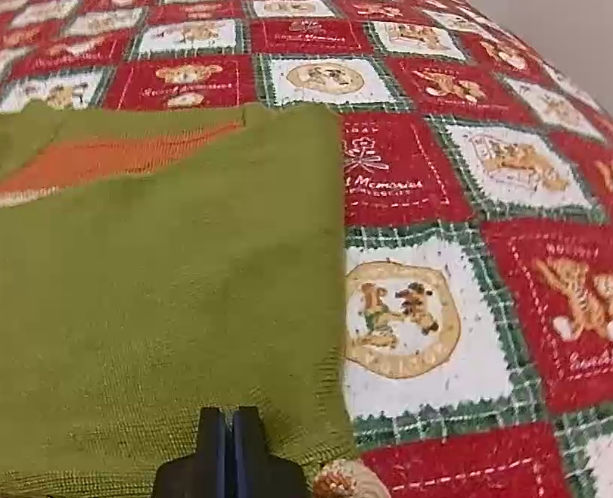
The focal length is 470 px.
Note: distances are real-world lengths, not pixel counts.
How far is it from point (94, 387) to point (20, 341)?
33 millimetres

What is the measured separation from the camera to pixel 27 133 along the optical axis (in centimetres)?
22.6

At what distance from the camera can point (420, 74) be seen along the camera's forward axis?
31.7 centimetres

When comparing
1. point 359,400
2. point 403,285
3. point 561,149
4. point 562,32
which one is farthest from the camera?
point 562,32

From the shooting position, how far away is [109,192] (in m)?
0.182

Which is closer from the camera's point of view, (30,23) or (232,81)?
(232,81)

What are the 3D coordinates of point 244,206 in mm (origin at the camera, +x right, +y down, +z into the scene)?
(-23, -16, 172)

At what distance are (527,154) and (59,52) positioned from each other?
350mm

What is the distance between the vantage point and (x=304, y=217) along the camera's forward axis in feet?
0.542

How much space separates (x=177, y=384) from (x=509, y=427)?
102mm

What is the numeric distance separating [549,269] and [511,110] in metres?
0.161

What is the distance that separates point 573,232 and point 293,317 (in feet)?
0.518

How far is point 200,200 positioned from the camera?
0.178m

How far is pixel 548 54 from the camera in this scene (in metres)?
1.452

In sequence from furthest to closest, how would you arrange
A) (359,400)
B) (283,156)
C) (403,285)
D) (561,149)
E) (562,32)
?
(562,32)
(561,149)
(283,156)
(403,285)
(359,400)

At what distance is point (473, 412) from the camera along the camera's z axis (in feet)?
0.433

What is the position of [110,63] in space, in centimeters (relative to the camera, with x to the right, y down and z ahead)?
(-13.7, -14.0, 30.3)

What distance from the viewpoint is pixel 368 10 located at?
0.440m

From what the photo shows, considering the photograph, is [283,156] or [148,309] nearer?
[148,309]

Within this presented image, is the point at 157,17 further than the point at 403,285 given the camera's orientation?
Yes

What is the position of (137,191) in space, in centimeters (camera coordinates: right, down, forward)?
(-6.9, -2.5, 18.4)

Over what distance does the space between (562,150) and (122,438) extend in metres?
0.293

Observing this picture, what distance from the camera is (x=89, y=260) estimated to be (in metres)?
0.154
